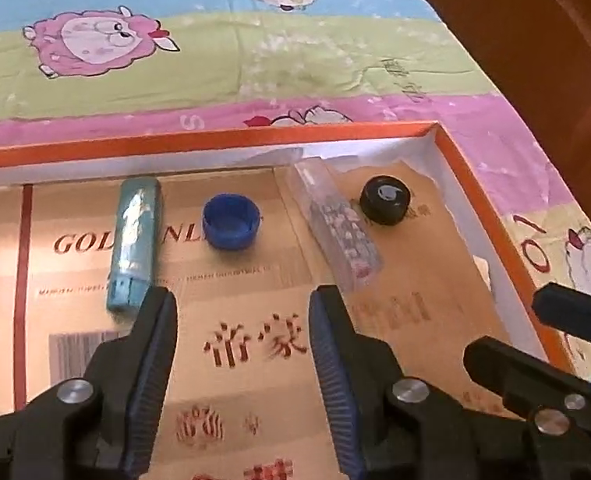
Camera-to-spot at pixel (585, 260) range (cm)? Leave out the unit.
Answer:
30.7
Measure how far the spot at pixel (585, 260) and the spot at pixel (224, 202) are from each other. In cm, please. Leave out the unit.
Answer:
26.1
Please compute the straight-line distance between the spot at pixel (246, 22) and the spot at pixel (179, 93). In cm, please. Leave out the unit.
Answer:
12.0
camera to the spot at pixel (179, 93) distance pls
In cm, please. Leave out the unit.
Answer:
32.0
